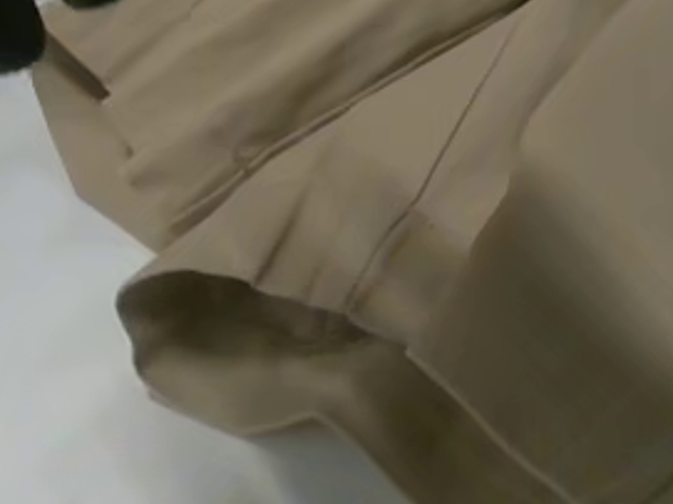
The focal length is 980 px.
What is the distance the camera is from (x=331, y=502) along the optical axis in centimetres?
23.5

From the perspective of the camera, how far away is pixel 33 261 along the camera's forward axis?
407mm

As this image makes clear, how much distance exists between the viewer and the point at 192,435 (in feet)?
0.907

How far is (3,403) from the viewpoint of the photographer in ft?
1.105

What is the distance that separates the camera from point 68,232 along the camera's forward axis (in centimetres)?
41.2
